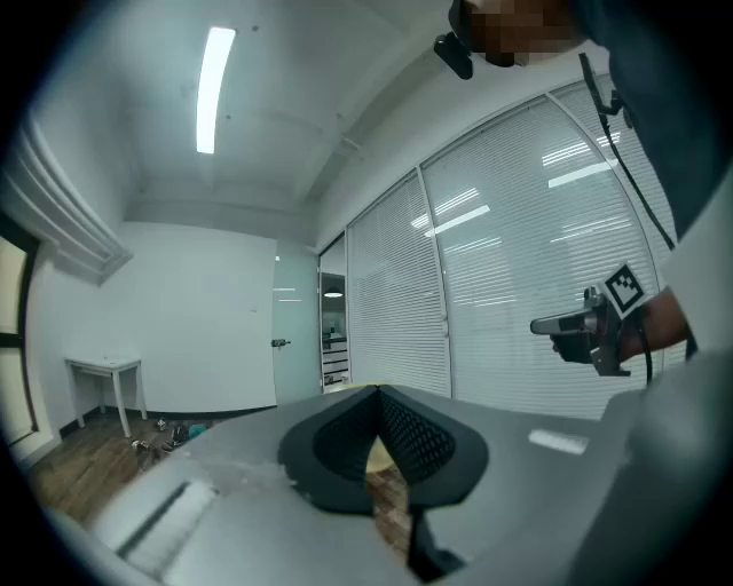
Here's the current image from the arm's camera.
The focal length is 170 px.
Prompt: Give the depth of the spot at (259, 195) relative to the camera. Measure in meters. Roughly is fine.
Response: 2.3 meters.

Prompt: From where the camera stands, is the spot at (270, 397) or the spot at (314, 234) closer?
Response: The spot at (270, 397).

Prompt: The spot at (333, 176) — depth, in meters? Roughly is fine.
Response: 2.4 meters.

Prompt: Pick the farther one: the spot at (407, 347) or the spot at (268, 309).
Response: The spot at (268, 309).

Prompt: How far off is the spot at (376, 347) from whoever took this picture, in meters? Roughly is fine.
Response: 1.5 meters.

